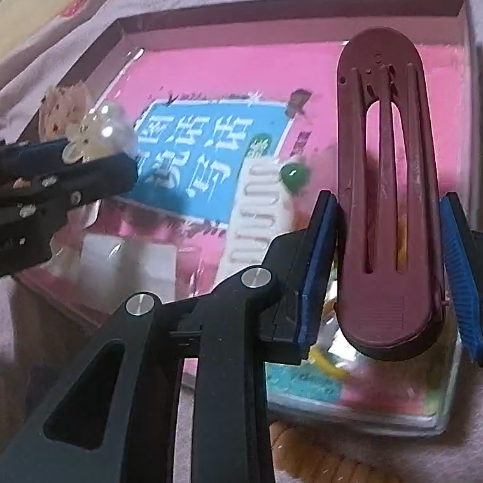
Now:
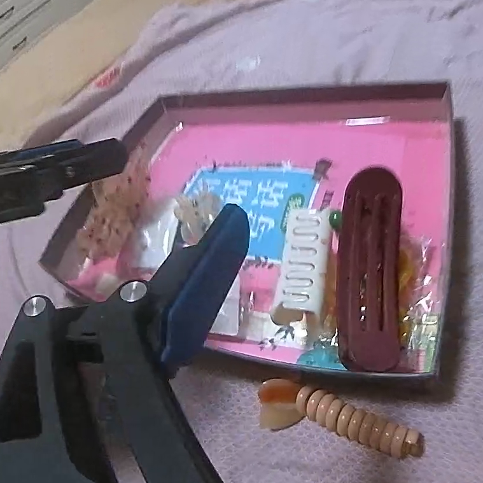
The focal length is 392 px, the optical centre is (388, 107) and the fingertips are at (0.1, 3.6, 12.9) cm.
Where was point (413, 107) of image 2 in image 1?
[419, 25]
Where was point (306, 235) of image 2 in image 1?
[263, 195]
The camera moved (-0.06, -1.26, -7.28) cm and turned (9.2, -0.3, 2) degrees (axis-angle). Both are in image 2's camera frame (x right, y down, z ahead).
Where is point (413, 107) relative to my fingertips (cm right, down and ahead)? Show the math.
Match in image 1: (419, 25)
Lens distortion: too large to triangulate
Depth ≈ 32.7 cm
Right of the camera = (x − centre x) × depth / focal length = (413 − 388) × 32.7 / 392 = 2.1 cm
Down from the camera = (y − centre y) × depth / focal length = (107 − 107) × 32.7 / 392 = 0.0 cm
Offset = (right, down, depth) − fingertips = (2.1, 0.0, 32.7) − (0.1, 3.6, 12.9) = (2.0, -3.6, 19.8) cm
Between the fingers? no
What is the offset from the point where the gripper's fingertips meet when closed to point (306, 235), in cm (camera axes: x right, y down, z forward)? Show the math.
Match in image 1: (263, 195)
Lens distortion: small
With the camera's turn undone = (263, 195) rotated by (-9.2, 0.3, -2) degrees = (263, 269)
Shift in x = 263 − 306 = -43 px
Pixels from centre = 263 − 388 = -125 px
Depth = (focal length × move right − pixels from centre × move ahead) / shift = (392 × (-0.06) − (-125) × (-7.28)) / (-43) = (-23.52 − 910) / (-43) = -933.52 / (-43) = 21.7 cm
Right of the camera ≈ -4.8 cm
Down from the camera ≈ 7.5 cm
Offset = (right, down, depth) − fingertips = (-4.8, 7.5, 21.7) − (0.1, 3.6, 12.9) = (-4.9, 3.9, 8.8) cm
Between the fingers? no
